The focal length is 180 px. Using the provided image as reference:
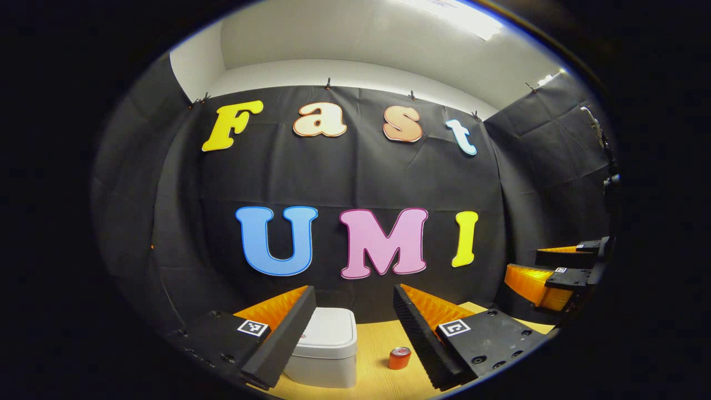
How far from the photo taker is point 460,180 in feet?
2.383

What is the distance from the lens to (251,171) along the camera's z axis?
61.5 centimetres

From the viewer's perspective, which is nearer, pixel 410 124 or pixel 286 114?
pixel 286 114

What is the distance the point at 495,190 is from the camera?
75.3 centimetres

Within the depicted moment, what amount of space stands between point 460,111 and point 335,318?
1244mm

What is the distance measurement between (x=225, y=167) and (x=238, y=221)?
273 millimetres

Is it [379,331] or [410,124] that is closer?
[379,331]

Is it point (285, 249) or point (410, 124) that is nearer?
point (285, 249)

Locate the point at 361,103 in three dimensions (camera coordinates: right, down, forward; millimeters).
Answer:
(31, -544, 708)

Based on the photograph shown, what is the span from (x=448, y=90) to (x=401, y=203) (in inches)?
55.97

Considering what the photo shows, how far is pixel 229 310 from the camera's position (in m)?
0.554

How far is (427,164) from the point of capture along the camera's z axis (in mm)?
709

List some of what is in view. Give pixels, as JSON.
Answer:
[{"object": "red pop can", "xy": [399, 359]}, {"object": "white desktop bin", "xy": [328, 347]}]

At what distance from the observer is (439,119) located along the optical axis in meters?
0.754

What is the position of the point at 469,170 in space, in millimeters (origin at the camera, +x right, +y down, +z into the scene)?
(566, -196, 737)

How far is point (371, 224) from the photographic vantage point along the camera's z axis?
66.4 cm

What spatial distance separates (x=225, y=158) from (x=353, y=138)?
57.0 centimetres

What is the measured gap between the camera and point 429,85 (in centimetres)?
105.9
